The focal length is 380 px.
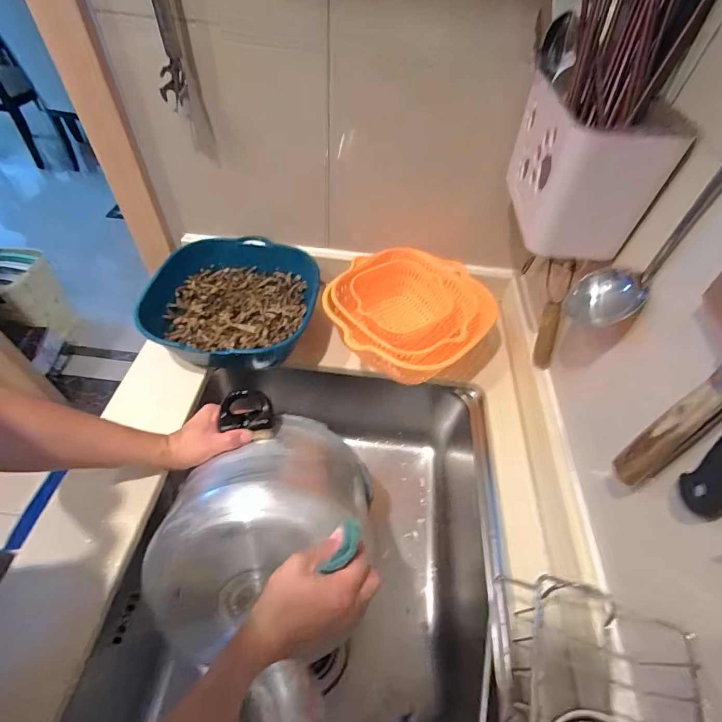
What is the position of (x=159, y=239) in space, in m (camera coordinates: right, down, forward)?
(-0.346, -0.209, 0.653)

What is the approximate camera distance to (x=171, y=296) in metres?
0.58

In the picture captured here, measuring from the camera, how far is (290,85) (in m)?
0.55

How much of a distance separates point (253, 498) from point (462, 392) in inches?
14.21

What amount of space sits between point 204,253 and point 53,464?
1.209ft

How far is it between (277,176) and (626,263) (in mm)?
559

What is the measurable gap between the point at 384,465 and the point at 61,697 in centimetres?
48.9

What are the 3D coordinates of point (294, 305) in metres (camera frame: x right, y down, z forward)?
(-0.104, -0.088, 0.598)

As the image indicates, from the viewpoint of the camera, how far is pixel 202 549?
358 mm

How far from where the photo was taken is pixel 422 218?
2.587 feet

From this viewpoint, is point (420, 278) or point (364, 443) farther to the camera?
point (364, 443)

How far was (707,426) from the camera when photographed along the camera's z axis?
0.841ft

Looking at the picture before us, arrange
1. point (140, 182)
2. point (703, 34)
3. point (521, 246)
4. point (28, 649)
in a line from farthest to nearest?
point (521, 246) → point (140, 182) → point (28, 649) → point (703, 34)

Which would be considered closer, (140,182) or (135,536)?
(135,536)

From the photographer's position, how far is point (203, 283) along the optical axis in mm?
612

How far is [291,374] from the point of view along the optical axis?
69.6 centimetres

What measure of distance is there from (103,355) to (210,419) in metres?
1.41

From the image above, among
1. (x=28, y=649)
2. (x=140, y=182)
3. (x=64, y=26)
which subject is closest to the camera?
(x=28, y=649)

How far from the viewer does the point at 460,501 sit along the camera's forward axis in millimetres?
635

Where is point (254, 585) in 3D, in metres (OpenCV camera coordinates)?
(-0.104, 0.221, 0.373)

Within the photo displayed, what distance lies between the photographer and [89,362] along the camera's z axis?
1542 mm

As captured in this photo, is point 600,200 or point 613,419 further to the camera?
point 613,419

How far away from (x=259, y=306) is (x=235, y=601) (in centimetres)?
39.1
